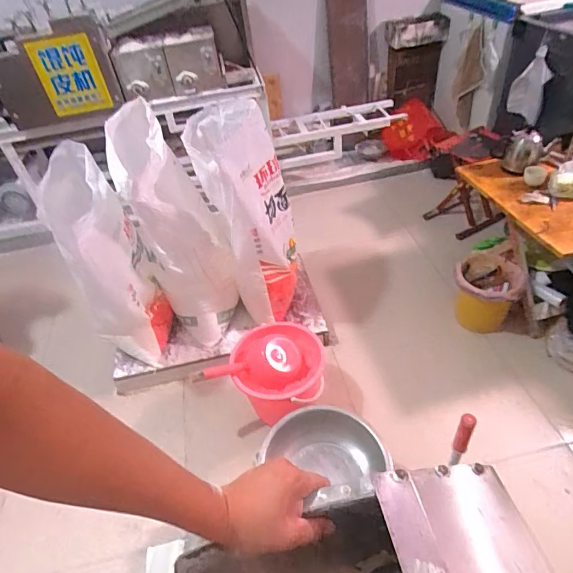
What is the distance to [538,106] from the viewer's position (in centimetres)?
219.4

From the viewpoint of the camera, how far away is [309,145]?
262.7 cm

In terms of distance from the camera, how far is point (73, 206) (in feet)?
4.18

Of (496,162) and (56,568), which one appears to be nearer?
(56,568)

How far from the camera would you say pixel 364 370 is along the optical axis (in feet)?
5.63

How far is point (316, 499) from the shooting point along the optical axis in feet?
1.53

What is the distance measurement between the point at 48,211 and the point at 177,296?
594mm

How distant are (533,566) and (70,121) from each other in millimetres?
2303

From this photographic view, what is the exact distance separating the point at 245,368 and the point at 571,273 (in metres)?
1.38

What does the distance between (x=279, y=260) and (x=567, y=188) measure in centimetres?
106.6

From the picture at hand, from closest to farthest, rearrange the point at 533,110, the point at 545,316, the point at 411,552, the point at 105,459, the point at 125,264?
the point at 105,459 < the point at 411,552 < the point at 125,264 < the point at 545,316 < the point at 533,110

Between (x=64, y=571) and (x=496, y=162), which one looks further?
(x=496, y=162)

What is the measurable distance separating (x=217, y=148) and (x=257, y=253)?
1.265ft

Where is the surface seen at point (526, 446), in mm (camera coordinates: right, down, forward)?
(792, 530, 1403)

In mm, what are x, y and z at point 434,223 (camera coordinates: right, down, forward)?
(876, -369, 2507)

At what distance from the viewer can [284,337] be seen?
143.2cm

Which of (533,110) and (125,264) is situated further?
(533,110)

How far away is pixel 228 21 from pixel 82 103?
76.8cm

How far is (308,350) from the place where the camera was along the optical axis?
1.42m

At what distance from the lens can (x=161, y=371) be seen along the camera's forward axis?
5.424 feet

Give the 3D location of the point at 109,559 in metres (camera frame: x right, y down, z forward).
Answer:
(-0.531, 0.816, 1.271)

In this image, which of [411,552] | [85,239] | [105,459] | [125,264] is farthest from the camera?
[125,264]

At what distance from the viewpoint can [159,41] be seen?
1.79 m
